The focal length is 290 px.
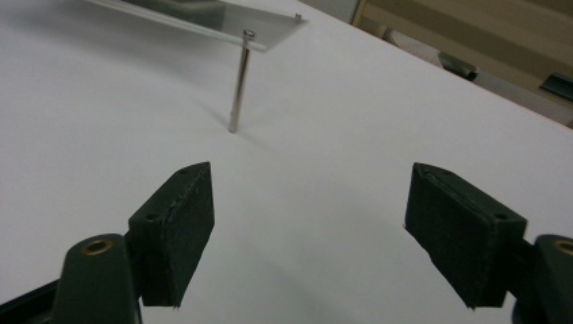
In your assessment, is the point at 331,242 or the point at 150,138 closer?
the point at 331,242

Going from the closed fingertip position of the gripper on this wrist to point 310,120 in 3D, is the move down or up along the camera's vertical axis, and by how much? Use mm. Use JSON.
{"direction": "up", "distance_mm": 43}

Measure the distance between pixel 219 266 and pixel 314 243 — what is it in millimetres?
54

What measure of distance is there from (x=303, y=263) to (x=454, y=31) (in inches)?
52.90

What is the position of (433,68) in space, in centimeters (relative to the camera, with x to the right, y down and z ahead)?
(18.9, -12.1, 37.2)

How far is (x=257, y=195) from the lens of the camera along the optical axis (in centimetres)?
18.3

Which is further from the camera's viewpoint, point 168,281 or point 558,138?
point 558,138

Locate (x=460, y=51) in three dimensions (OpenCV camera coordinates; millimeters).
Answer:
(716, -454, 1192)

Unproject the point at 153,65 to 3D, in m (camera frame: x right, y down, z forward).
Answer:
(-0.115, -0.085, 0.255)

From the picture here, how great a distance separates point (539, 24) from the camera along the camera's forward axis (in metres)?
1.00

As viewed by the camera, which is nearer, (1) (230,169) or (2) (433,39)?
(1) (230,169)

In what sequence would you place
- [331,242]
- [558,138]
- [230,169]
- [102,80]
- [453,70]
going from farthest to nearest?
1. [453,70]
2. [558,138]
3. [102,80]
4. [230,169]
5. [331,242]

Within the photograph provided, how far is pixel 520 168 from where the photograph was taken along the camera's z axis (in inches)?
10.27

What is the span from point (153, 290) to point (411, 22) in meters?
1.45

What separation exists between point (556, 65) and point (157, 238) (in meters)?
1.42

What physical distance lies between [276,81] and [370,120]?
0.310 ft

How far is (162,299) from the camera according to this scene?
69 mm

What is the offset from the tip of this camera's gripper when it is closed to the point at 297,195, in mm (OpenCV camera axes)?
(-1, 13, 77)

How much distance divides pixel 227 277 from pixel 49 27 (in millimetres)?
281

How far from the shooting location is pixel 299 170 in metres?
0.20

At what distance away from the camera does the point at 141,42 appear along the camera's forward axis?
0.28 meters

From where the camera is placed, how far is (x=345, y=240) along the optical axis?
0.569 feet

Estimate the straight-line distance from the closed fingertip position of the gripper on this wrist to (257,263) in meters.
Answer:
0.07

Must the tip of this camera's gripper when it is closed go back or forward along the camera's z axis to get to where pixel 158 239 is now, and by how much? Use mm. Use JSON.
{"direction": "back", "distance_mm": 47}

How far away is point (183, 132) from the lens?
20.6 cm

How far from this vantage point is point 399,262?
0.559ft

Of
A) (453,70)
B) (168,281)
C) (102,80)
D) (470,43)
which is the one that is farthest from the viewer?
(453,70)
